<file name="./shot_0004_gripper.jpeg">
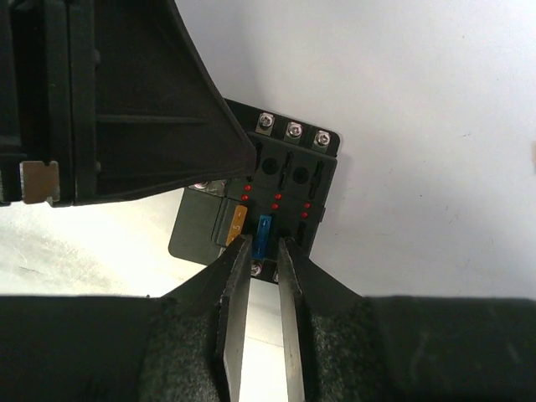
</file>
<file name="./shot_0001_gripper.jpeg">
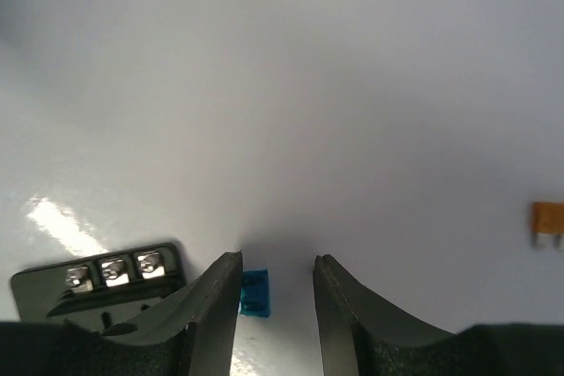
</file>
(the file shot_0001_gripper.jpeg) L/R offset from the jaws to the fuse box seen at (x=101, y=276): left: 0.068 m
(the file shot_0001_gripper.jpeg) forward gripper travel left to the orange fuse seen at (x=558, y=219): 0.012 m
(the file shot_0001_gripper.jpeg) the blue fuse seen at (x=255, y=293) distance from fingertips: 0.014 m
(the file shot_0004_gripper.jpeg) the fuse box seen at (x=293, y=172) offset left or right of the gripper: right: 0.017 m
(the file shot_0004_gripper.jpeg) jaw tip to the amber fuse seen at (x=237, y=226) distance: 0.018 m
